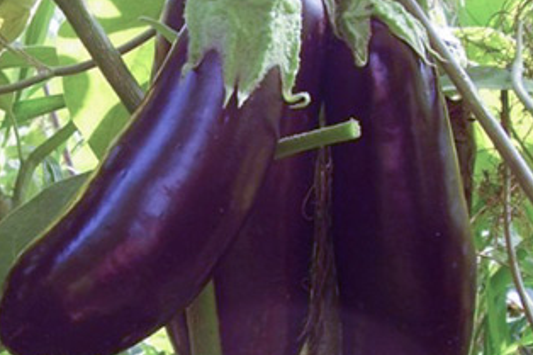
How far back from the lens is the eggplant at pixel (270, 226) (centimetres)?
69.9 cm or so.
Range to the eggplant cluster (centimetres)?
It's roughly 69.8 cm from the lens.
